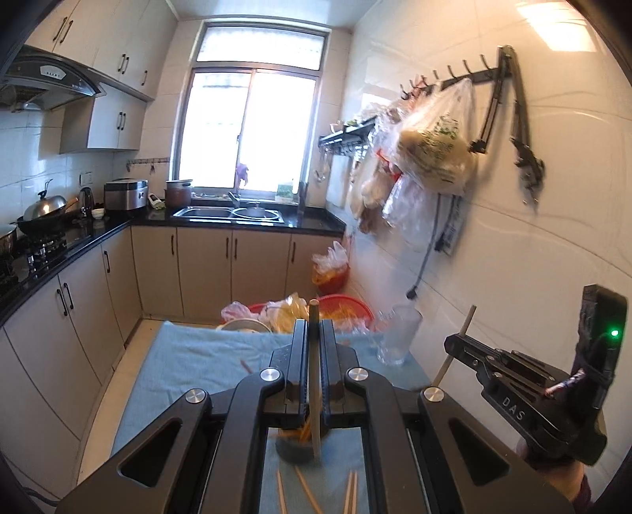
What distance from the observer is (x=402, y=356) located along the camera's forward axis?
1.945ft

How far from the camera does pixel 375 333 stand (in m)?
0.721

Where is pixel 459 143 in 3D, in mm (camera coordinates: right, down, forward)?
(372, -308, 487)

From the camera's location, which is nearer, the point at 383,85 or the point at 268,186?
the point at 383,85

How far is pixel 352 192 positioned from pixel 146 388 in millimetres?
1237

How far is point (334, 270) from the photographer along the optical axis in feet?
4.556

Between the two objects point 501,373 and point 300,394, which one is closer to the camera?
point 300,394

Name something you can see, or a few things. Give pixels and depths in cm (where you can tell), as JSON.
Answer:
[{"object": "single wooden chopstick", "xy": [314, 380]}, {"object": "table", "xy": [189, 356], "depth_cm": 49.5}, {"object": "dark holder cup", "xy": [296, 451], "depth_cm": 28.6}]

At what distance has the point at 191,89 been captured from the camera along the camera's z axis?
150.5cm

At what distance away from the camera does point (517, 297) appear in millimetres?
416

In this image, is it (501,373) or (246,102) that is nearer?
(501,373)

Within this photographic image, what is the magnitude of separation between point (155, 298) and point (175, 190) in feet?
2.644

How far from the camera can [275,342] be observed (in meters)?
0.614

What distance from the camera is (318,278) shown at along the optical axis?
142.0cm

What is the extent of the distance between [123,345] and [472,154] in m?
1.962

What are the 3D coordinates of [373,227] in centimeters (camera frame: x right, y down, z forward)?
(28.7, -17.8, 115.4)

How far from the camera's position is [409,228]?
758 millimetres

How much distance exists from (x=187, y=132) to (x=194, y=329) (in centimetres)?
184.8
